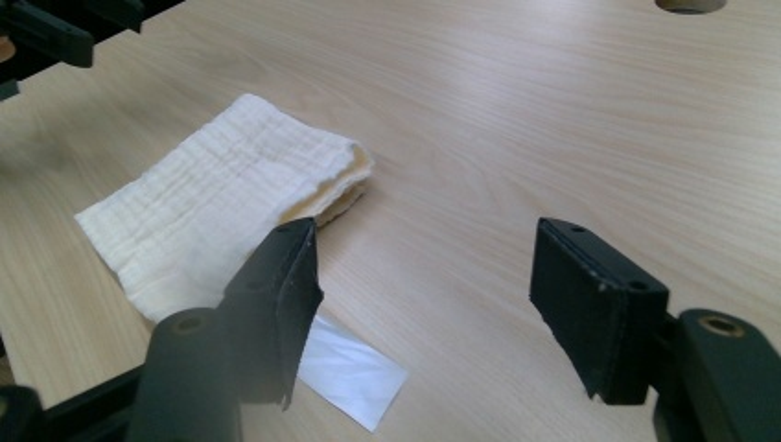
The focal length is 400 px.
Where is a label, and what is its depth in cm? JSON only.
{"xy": [347, 369], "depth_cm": 17.7}
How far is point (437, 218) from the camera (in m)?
0.23
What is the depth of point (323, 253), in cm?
22.3
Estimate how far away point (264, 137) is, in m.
0.26
